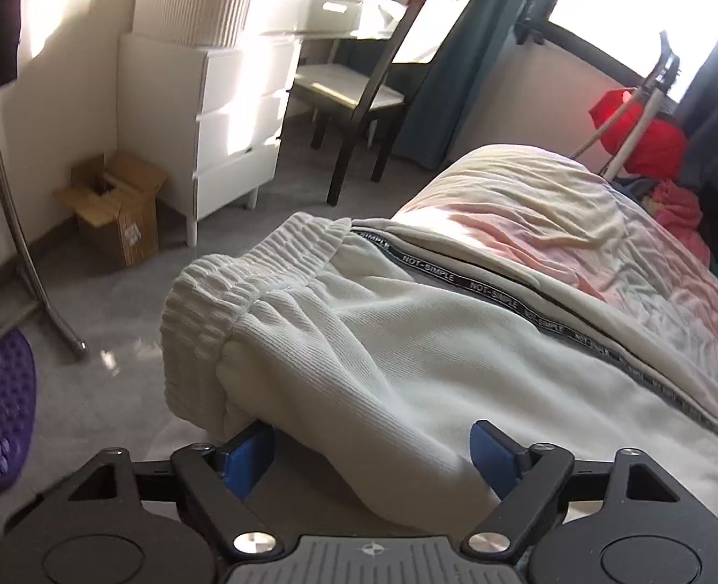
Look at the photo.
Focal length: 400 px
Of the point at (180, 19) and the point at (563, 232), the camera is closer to the point at (563, 232).
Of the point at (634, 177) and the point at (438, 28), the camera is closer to the point at (438, 28).
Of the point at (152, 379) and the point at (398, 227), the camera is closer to the point at (398, 227).
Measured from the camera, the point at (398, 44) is 107.0 centimetres away.
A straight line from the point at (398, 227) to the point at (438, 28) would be 124.3 centimetres long.
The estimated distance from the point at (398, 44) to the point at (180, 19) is 64.9 centimetres.
